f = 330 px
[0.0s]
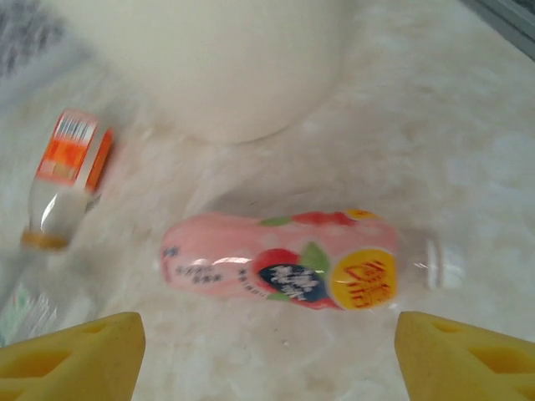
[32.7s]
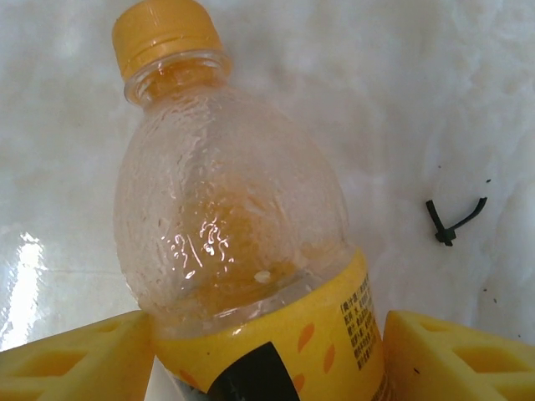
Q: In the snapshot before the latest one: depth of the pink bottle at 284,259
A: about 21.2 cm
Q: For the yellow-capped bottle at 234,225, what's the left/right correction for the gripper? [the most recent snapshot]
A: left 0.8 cm
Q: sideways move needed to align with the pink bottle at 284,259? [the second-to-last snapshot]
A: right 1.1 cm
